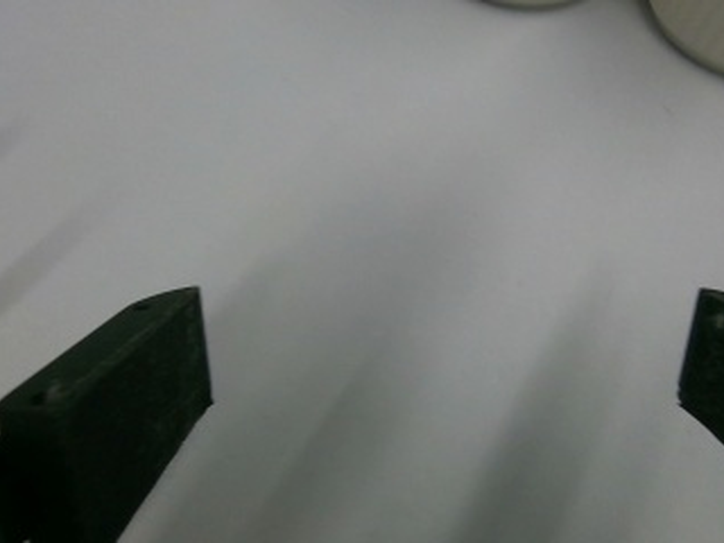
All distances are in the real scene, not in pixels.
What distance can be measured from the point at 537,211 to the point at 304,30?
0.112 meters

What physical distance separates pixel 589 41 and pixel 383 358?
146 mm

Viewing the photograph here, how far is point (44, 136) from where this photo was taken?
172 millimetres

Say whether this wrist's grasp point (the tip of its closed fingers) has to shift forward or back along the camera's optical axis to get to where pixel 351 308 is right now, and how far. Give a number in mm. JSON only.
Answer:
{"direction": "forward", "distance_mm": 29}

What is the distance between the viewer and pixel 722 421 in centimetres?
7.5

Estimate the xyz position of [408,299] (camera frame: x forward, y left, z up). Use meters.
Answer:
(0.142, -0.014, -0.008)

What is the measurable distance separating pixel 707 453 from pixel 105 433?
137mm

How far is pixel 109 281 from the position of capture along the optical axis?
149 millimetres

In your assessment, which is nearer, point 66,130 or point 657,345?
point 657,345

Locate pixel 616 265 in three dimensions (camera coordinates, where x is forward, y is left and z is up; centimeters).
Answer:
(14.4, -7.8, 0.2)

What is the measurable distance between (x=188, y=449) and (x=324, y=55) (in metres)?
0.140

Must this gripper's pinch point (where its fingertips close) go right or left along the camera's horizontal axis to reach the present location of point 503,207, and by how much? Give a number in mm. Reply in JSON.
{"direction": "right", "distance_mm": 27}

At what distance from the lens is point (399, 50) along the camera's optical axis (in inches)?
7.19

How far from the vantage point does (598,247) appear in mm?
146

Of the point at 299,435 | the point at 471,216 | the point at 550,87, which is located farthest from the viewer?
the point at 550,87

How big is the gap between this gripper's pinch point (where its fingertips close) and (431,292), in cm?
3.0

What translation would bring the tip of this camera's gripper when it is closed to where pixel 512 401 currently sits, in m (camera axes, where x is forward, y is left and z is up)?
(0.016, -0.022, -0.027)

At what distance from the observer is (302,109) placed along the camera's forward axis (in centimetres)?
17.3

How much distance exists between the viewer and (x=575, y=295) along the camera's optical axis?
0.140m

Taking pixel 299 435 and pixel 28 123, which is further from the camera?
pixel 28 123

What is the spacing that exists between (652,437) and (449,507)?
57 mm

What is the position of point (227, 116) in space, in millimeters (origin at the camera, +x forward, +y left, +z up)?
(173, 46, 53)

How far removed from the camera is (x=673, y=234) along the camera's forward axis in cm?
14.7

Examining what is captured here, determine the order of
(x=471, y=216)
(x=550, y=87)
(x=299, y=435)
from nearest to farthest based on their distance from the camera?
1. (x=299, y=435)
2. (x=471, y=216)
3. (x=550, y=87)

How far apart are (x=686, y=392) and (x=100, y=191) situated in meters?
0.168

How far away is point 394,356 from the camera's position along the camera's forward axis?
0.135 m

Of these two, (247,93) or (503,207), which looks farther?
(247,93)
